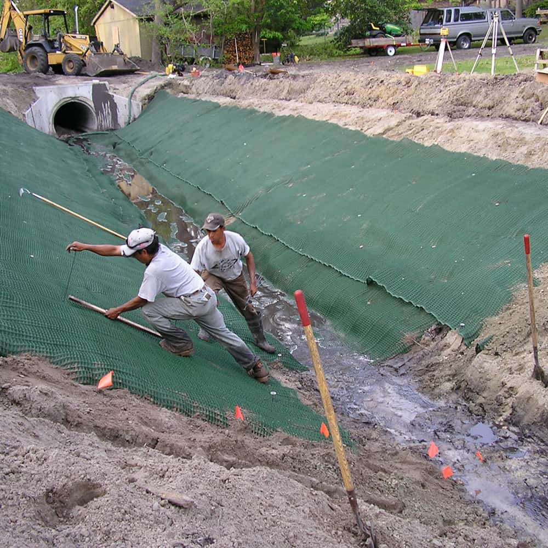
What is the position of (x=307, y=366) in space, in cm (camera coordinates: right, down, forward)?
(44, 121, 811)

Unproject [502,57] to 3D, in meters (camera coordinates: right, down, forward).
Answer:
(8.58, -8.13, 23.36)

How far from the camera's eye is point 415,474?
5.59 meters

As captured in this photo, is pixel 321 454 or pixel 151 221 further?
pixel 151 221

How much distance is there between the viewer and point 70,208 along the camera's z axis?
12.0 m

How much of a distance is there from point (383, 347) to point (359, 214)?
333 centimetres

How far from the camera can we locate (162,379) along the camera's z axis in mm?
5719

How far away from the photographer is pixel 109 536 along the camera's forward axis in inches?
134

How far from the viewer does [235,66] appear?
33.3 m

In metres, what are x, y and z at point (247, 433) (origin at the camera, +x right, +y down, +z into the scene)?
(-0.23, 1.39, 5.43)

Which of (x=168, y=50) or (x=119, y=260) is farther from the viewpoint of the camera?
(x=168, y=50)

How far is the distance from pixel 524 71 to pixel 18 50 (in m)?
23.1

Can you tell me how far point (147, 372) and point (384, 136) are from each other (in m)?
8.94

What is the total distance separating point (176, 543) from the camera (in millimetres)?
3457

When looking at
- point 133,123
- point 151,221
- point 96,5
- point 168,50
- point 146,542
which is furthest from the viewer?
point 96,5

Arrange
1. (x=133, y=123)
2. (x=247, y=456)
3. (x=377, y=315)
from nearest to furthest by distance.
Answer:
(x=247, y=456), (x=377, y=315), (x=133, y=123)

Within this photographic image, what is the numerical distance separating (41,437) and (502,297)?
5.63 metres

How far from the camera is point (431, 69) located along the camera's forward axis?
23.4 meters

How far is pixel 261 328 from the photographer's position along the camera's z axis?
7762 millimetres

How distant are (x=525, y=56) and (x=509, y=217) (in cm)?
1657

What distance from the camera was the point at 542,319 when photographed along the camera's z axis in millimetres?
7086

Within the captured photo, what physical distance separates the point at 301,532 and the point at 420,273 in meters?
5.41

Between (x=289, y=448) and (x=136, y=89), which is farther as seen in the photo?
(x=136, y=89)
